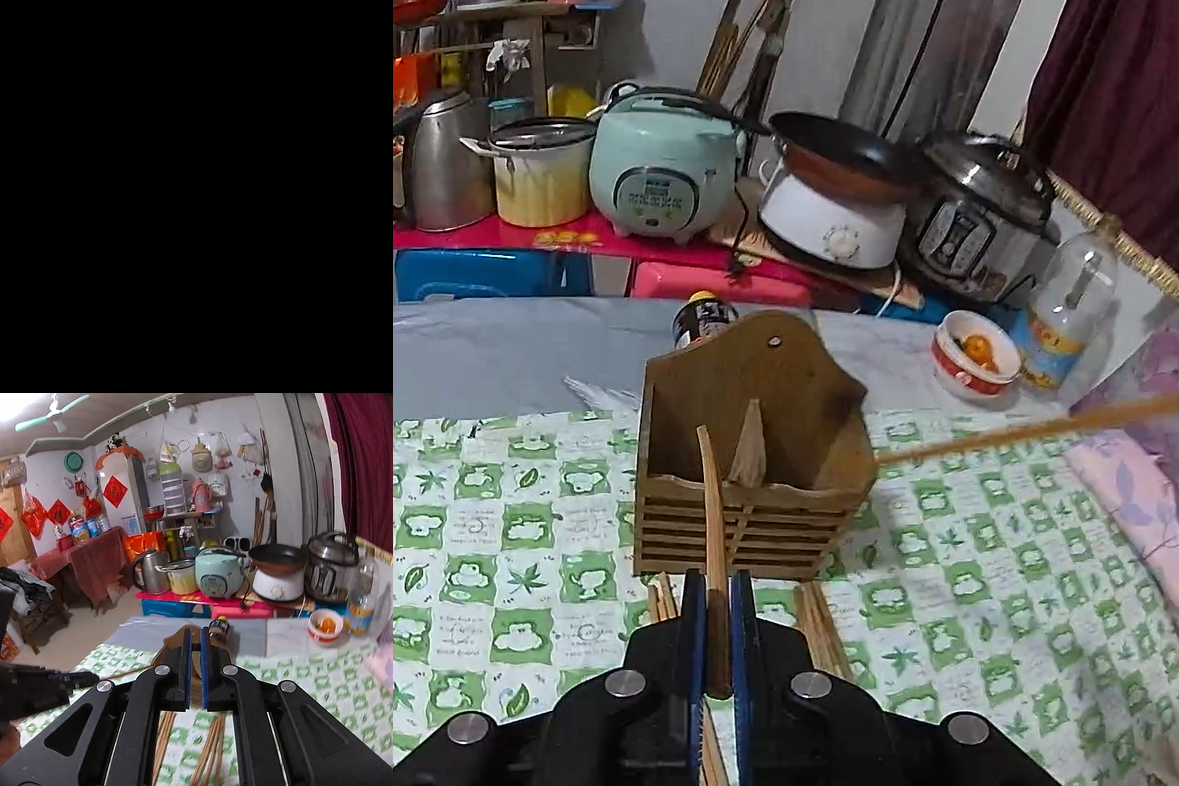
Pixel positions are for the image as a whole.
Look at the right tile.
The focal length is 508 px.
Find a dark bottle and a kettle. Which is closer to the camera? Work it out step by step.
Dark bottle: pixel (704, 318), depth ≈ 48.6 cm
Kettle: pixel (427, 161), depth ≈ 55.9 cm
Comparison: 48.6 < 55.9
Closer: dark bottle
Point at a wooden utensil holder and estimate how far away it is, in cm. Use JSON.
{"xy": [749, 409], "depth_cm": 31.8}
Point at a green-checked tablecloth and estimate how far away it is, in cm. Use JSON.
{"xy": [427, 556], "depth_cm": 34.1}
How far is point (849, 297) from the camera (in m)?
0.731
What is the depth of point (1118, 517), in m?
0.473
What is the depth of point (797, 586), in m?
0.383
